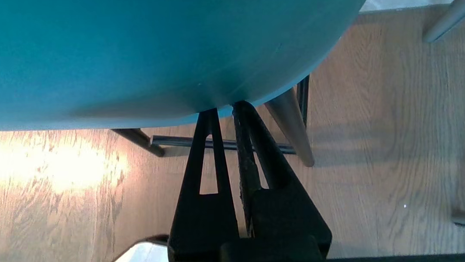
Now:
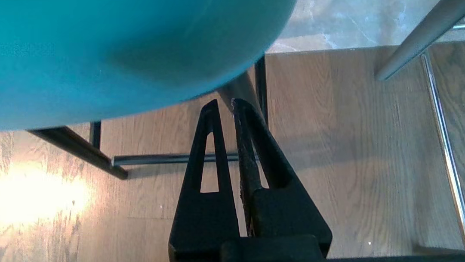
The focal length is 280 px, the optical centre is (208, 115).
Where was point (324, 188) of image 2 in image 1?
[361, 151]
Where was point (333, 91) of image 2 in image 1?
[375, 53]
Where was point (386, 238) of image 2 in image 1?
[424, 201]
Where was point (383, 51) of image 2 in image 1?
[434, 10]
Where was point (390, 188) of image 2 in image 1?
[432, 152]
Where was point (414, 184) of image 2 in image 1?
[459, 149]
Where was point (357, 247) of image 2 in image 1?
[391, 209]
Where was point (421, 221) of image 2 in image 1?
[464, 187]
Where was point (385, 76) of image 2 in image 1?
[434, 36]
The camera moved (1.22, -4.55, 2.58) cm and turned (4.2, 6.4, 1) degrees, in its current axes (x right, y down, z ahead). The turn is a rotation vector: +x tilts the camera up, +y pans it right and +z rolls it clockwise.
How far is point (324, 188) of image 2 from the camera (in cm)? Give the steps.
In image 1: (361, 151)
Lens distortion: small
Without the rotation = (361, 151) rotated by (-4.2, -6.4, -1) degrees = (325, 167)
Shift in y = 167 − 188 = -21 px
Pixels from centre = 167 − 115 = 52 px
Depth = (focal length × move down − pixels from centre × move ahead) / shift = (280 × (-4.55) − 52 × 2.58) / (-21) = (-1274 − 134.16) / (-21) = -1408.16 / (-21) = 67.1 cm
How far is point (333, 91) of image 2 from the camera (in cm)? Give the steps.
In image 1: (375, 53)
Lens distortion: small
Without the rotation = (375, 53) rotated by (-4.2, -6.4, -1) degrees = (332, 75)
Shift in y = 75 − 91 = -16 px
Pixels from centre = 75 − 115 = -40 px
Depth = (focal length × move down − pixels from centre × move ahead) / shift = (280 × (-4.55) − (-40) × 2.58) / (-16) = (-1274 − (-103.2)) / (-16) = -1170.8 / (-16) = 73.2 cm
